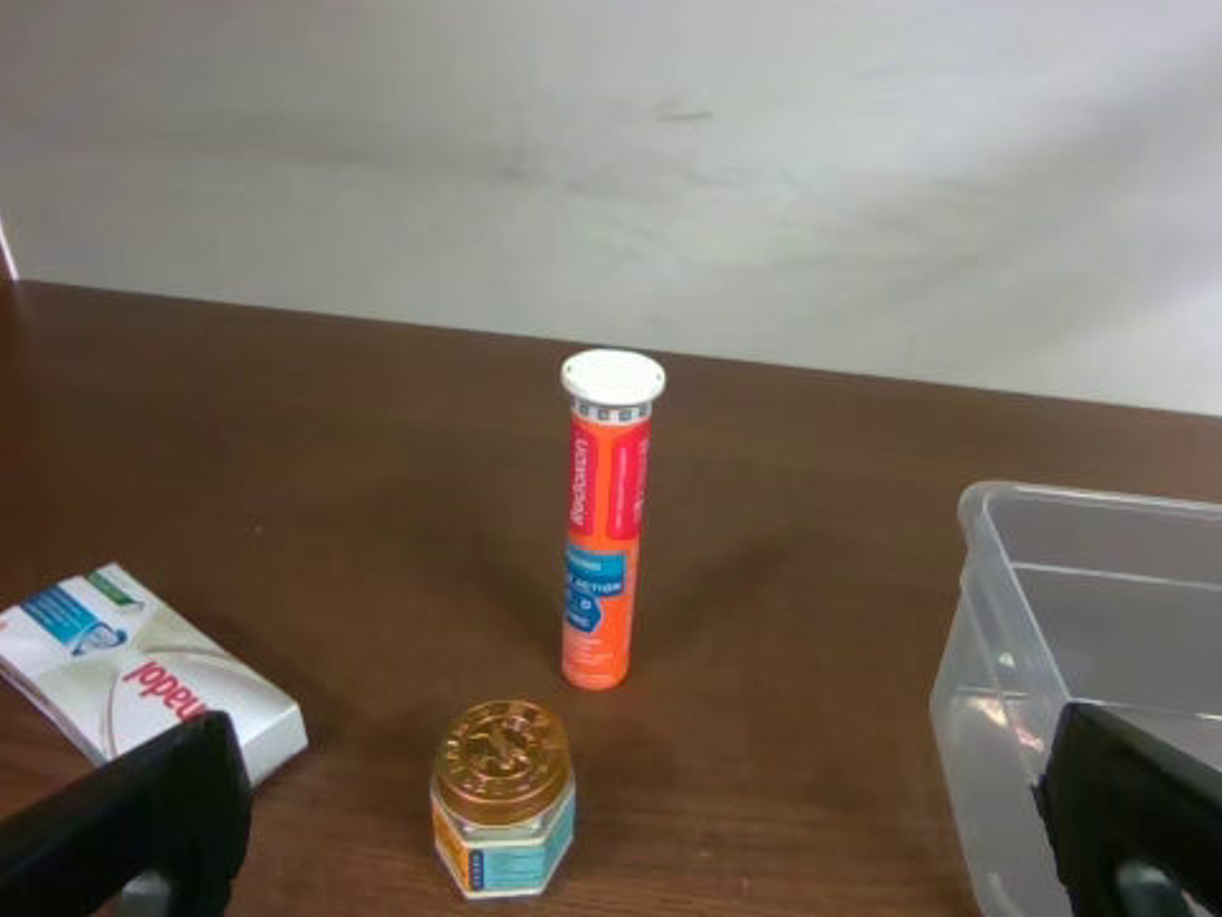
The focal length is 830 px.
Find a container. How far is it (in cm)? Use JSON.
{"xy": [609, 378], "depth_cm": 27.7}
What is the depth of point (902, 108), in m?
0.538
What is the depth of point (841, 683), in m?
0.349
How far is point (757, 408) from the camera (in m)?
0.566
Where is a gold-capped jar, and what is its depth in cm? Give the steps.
Pixel: (502, 775)
Opposite edges: (434, 803), (573, 793)
Span in the image = √((573 − 434)² + (803 − 793)²) = 139 px
Actual span ≈ 4.0 cm
Depth = focal length × actual span / span in the image = 830 × 4.0 / 139 = 23.9 cm
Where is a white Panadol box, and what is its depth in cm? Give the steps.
Pixel: (95, 648)
Opposite edges: (89, 755), (188, 625)
Span in the image = √((188 − 89)² + (755 − 625)²) = 163 px
Actual span ≈ 5.4 cm
Depth = focal length × actual span / span in the image = 830 × 5.4 / 163 = 27.5 cm
